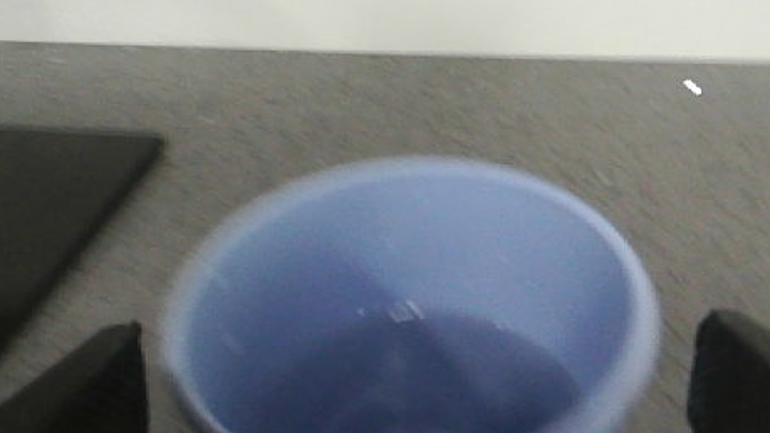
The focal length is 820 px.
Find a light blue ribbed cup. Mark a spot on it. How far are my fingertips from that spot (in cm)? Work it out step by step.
Where the fingertips would meet: at (430, 376), depth ≈ 11.7 cm
Light blue ribbed cup: at (428, 242), depth ≈ 18.1 cm
Ahead = object depth - fingertip depth = 18.1 - 11.7 = 6.4 cm
Right of the fingertips ≈ 0.0 cm
Down from the fingertips ≈ -1.2 cm
Straight-line distance = √(ahead² + right² + down²) = √(6.4² + 0.0² + (-1.2)²) = 6.5 cm
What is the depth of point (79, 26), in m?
0.486
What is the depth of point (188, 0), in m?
0.468
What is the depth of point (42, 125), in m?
0.409
